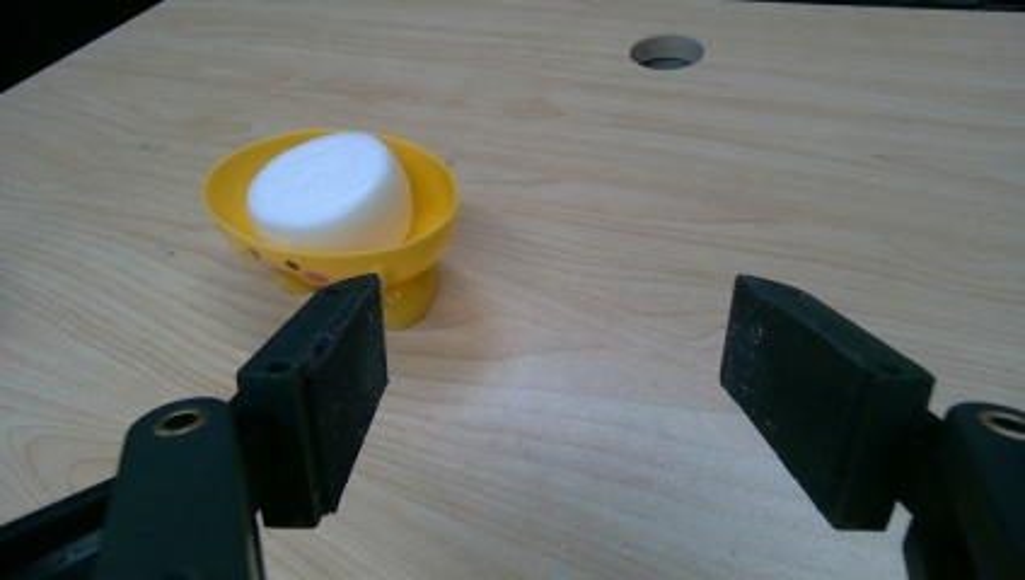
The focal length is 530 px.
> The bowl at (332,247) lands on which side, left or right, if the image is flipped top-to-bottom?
left
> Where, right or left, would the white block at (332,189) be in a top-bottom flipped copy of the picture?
left
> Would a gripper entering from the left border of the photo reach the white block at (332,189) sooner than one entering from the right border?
yes
